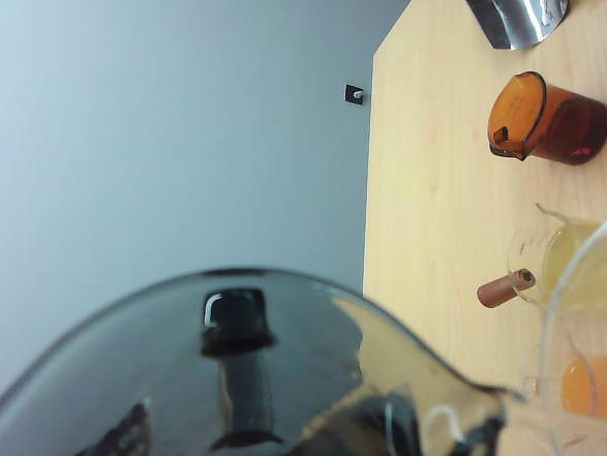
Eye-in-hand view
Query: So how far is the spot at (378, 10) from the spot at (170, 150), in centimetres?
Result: Roughly 139.7 cm.
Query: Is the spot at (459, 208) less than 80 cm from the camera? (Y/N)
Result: Y.
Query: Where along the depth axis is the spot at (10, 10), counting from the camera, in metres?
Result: It's roughly 1.656 m from the lens.
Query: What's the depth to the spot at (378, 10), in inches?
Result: It's roughly 96.8 in from the lens.
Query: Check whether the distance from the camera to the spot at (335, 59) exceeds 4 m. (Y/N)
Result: N.
